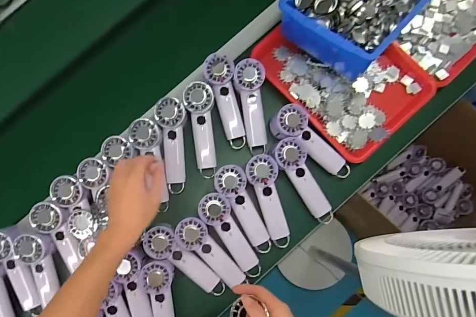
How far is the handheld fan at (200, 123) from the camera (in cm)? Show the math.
Endpoints: (193, 81), (213, 173)
Physical span ~ 19.9 cm
Apparent span = sqrt((213 - 193)**2 + (173 - 81)**2) = 94 px
Focal length ~ 300 px
Depth = focal length * physical span / apparent span = 300 * 19.9 / 94 = 63.5 cm
